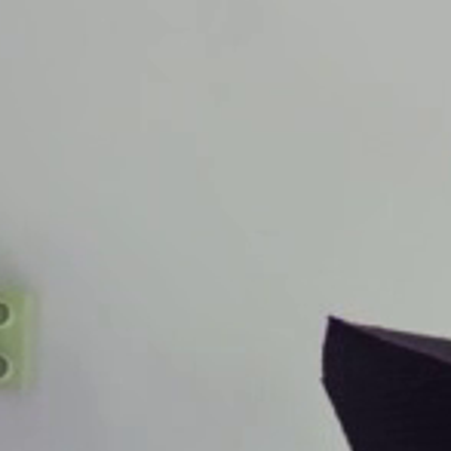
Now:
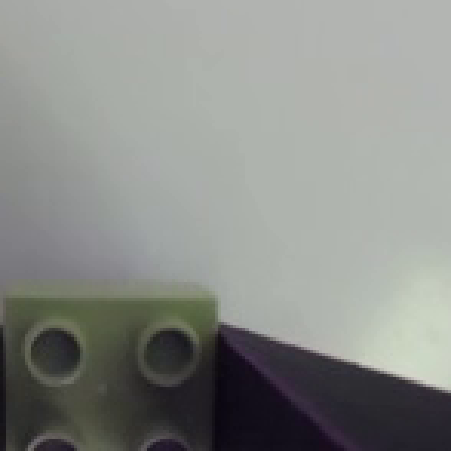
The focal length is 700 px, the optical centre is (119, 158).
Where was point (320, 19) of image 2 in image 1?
[92, 138]
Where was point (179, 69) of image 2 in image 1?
[10, 183]
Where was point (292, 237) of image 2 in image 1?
[87, 268]
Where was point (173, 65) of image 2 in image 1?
[7, 182]
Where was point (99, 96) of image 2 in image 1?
out of view
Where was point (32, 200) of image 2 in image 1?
out of view
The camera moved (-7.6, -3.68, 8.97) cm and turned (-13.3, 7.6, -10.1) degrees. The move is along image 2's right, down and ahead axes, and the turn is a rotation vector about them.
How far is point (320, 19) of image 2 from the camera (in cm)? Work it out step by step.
Same point in image 1: (92, 138)
Lens distortion: too large to triangulate
Depth by eye ≈ 13.9 cm
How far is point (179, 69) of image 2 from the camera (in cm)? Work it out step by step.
Same point in image 1: (10, 183)
Lens distortion: small
With the camera's turn undone = (10, 183) rotated by (13.3, -7.6, 10.1) degrees = (-79, -12)
Parallax in x = -79 − 179 = -258 px
Pixels from centre = -79 − 119 = -198 px
Depth = (focal length × move right − pixels from centre × move ahead) ÷ parallax = (700 × (-7.6) − (-198) × 8.97) ÷ (-258) = (-5320 − (-1776.06)) ÷ (-258) = -3543.94 ÷ (-258) = 13.7 cm
